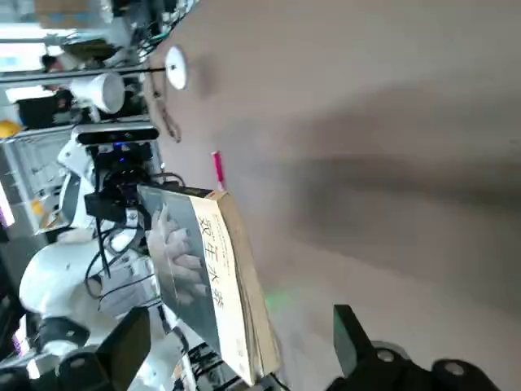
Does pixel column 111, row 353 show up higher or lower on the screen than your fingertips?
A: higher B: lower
B
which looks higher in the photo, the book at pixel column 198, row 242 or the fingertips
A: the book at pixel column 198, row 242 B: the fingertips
A
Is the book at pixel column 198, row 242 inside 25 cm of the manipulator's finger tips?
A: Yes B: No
A
